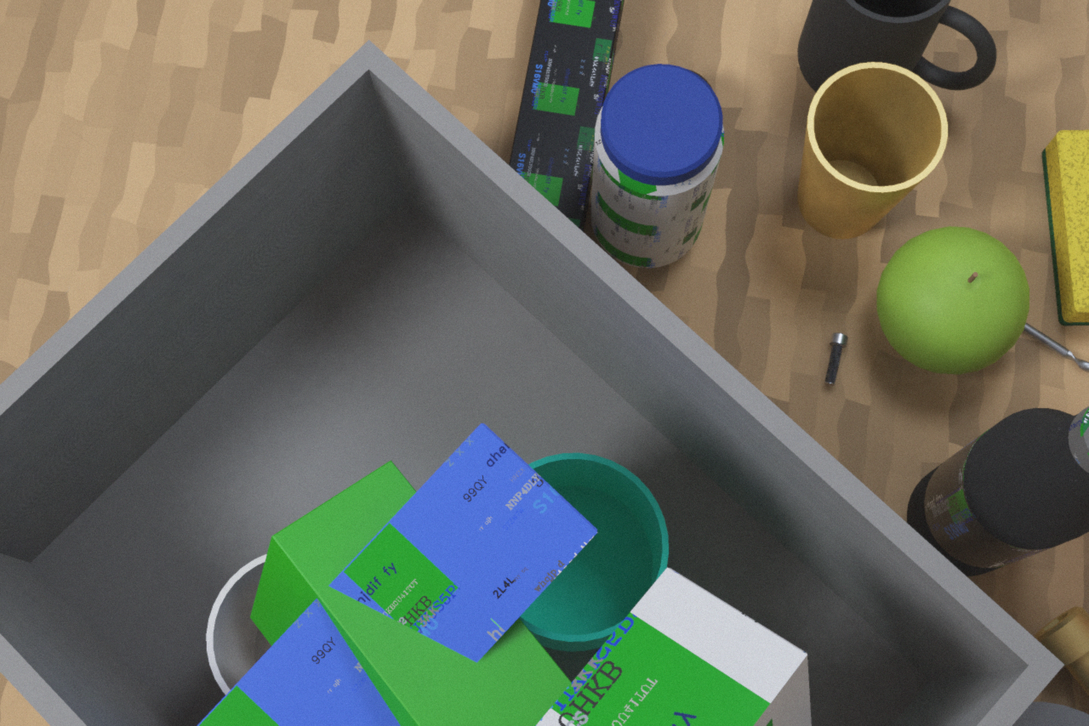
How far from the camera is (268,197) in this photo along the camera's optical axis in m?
0.69

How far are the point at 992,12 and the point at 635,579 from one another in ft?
1.27

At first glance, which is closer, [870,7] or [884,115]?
[884,115]

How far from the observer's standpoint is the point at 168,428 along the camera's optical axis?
0.80 metres

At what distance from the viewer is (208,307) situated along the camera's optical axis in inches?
28.44

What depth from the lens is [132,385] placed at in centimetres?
71.9

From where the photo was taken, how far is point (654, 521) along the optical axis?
719 millimetres

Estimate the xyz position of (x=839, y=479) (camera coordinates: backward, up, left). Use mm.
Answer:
(-621, -48, -123)

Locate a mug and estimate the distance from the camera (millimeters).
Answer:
(888, 39), 760 millimeters

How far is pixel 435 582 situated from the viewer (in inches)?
22.88

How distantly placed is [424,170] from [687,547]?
238 millimetres

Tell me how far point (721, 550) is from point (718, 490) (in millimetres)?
31

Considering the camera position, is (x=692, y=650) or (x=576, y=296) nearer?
(x=692, y=650)

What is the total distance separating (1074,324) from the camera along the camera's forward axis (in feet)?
2.65

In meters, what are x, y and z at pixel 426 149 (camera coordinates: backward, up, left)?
(-0.703, 0.101, 0.056)

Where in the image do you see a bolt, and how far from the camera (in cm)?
[835, 356], 80.2 cm

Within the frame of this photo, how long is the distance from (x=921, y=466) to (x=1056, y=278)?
129 millimetres

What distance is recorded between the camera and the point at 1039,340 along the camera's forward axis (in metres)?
0.81

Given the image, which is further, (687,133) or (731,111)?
(731,111)
